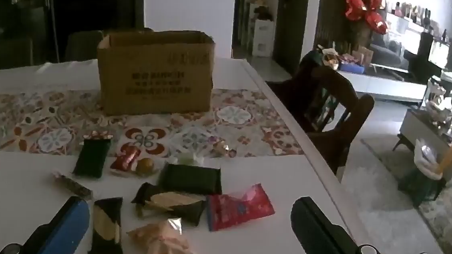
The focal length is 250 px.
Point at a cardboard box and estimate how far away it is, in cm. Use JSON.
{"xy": [154, 72], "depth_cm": 46.7}
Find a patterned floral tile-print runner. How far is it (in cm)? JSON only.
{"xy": [54, 122], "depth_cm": 48.1}
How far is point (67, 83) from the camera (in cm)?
67.4
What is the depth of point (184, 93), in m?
0.502
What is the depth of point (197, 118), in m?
0.512
